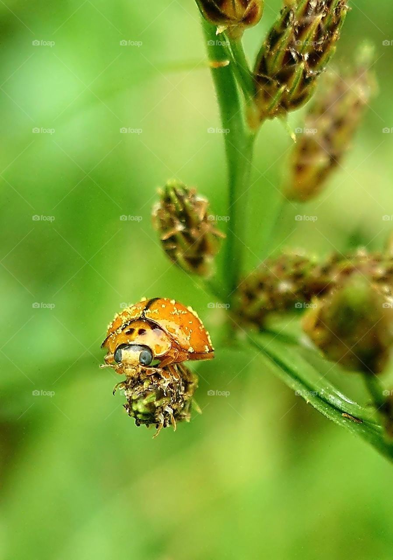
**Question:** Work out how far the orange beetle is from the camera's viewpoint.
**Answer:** approx. 34 millimeters

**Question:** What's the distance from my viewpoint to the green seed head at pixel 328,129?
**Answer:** approx. 35 millimeters

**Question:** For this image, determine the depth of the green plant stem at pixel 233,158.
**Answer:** approx. 33 millimeters

